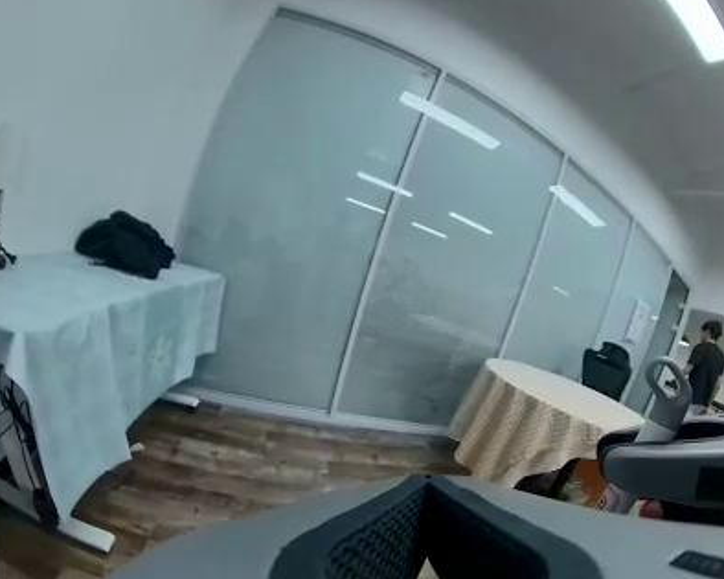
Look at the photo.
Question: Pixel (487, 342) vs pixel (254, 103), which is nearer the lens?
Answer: pixel (254, 103)

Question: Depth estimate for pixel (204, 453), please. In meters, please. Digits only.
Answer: 1.12

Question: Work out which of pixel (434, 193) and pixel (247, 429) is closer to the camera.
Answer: pixel (247, 429)

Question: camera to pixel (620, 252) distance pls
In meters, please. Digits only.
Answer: 1.91

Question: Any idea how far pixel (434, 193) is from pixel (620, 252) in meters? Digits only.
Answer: 1.93

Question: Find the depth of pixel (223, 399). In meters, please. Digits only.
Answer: 1.56

